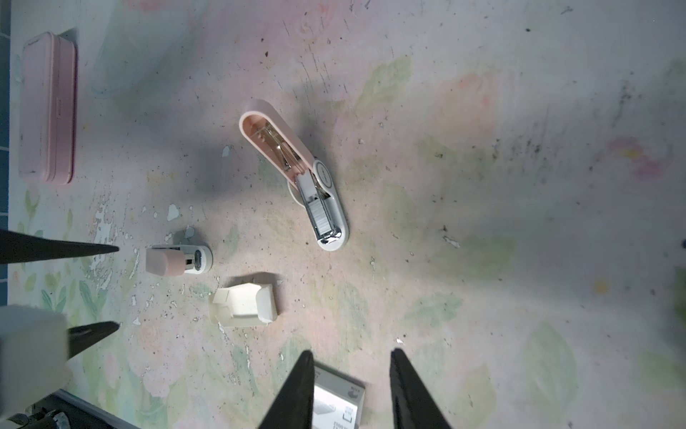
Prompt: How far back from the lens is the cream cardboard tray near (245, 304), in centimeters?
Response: 23.7 centimeters

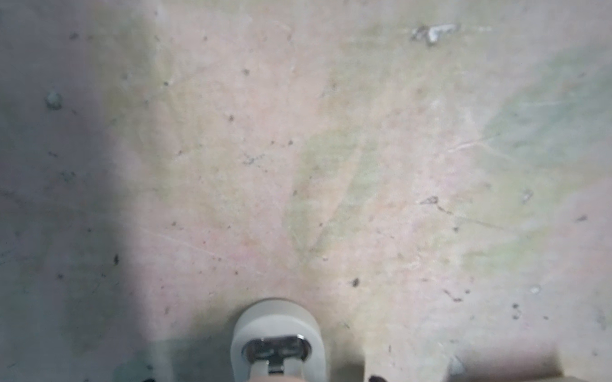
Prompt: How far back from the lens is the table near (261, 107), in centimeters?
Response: 7.5 centimeters

